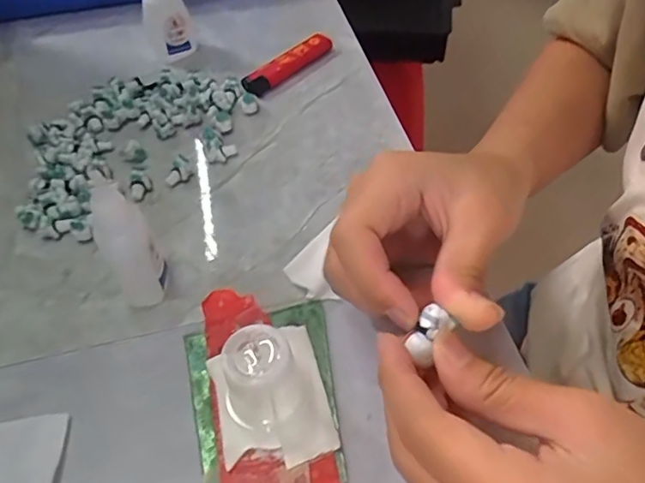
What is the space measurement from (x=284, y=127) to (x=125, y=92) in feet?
0.40

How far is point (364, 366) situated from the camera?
0.25 m

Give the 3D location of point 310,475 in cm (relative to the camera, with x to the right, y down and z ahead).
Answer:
(-0.5, 9.4, 21.6)

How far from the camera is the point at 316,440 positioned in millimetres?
223

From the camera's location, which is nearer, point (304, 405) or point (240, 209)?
point (304, 405)

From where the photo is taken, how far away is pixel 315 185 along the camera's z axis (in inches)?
12.86

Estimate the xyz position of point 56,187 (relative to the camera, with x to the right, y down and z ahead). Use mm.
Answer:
(-158, -32, 320)

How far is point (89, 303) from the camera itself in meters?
0.28

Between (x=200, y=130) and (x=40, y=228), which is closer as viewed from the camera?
(x=40, y=228)

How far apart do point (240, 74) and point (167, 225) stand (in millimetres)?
139

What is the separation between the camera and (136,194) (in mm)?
324

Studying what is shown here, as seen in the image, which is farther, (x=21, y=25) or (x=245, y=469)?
(x=21, y=25)

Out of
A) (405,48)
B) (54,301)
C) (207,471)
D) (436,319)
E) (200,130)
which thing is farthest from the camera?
(405,48)

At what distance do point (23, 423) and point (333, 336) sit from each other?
14.3 centimetres

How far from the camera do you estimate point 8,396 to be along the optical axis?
0.25 m

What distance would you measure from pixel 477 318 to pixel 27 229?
25.8cm

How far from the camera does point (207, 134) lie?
0.35 metres

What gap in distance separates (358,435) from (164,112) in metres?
0.25

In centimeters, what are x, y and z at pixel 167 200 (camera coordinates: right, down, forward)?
(-9.4, -2.5, 32.7)

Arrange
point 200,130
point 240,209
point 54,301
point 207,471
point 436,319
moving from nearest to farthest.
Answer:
point 436,319 → point 207,471 → point 54,301 → point 240,209 → point 200,130

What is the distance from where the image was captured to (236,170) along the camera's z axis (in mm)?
340

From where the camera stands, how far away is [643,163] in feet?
0.90

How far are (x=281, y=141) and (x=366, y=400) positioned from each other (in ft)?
0.61
